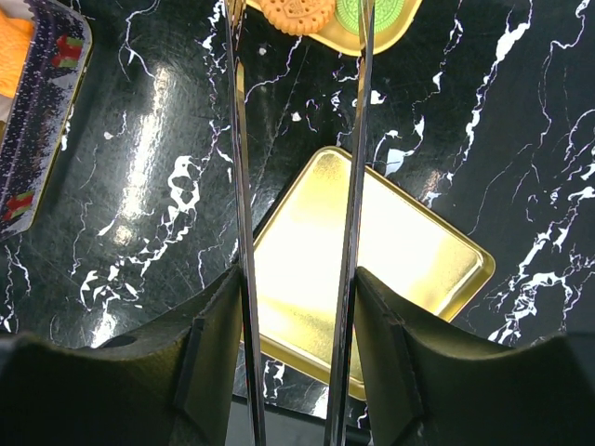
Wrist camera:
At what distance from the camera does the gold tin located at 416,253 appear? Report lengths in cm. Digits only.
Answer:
29.9
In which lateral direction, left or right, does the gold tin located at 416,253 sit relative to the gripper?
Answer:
right
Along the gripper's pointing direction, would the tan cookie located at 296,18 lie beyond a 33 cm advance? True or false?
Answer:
False
